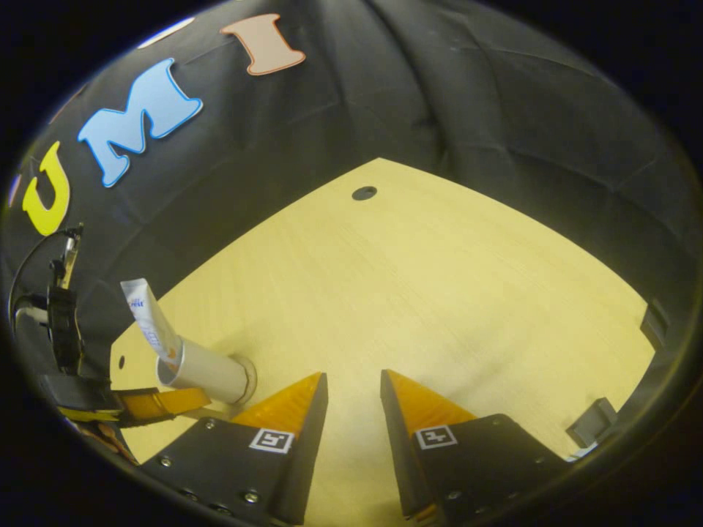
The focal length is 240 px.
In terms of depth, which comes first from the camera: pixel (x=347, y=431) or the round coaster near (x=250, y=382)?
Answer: Pixel (x=347, y=431) is nearer the lens.
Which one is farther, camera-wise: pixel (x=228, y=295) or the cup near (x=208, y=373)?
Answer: The farther one is pixel (x=228, y=295).
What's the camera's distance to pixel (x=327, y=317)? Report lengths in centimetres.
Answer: Maybe 29.9 centimetres.
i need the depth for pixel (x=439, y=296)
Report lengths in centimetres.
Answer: 26.3 centimetres or so.
